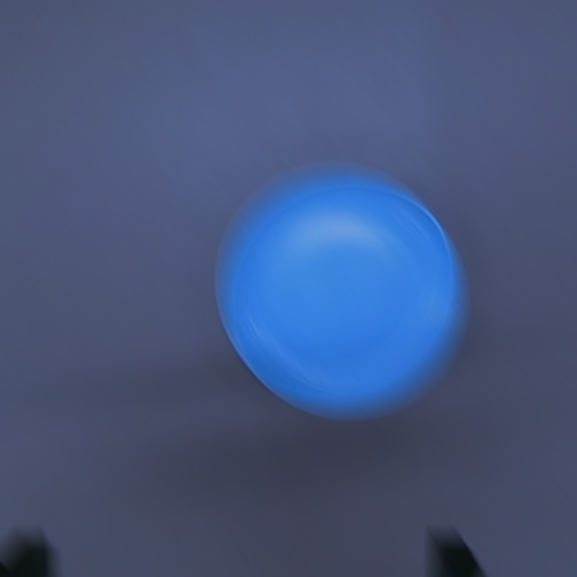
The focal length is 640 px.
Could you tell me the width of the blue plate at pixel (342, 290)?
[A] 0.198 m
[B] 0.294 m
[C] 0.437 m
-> A
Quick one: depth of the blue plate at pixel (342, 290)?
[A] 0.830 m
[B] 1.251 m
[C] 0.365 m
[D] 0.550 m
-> D
